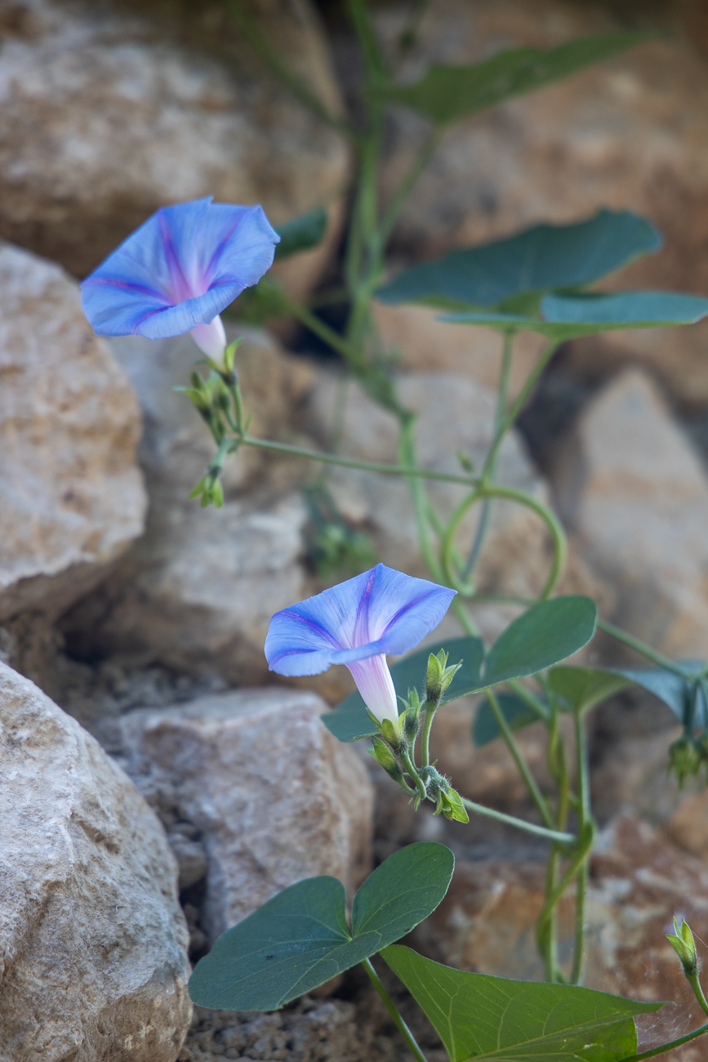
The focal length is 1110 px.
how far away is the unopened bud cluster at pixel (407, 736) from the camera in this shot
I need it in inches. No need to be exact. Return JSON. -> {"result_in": 11}
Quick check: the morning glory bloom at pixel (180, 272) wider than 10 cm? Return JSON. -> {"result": false}
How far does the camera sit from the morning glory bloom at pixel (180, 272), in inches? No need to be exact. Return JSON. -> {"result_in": 13}
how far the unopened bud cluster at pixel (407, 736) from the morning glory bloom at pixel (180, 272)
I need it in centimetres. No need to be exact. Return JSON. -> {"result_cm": 15}
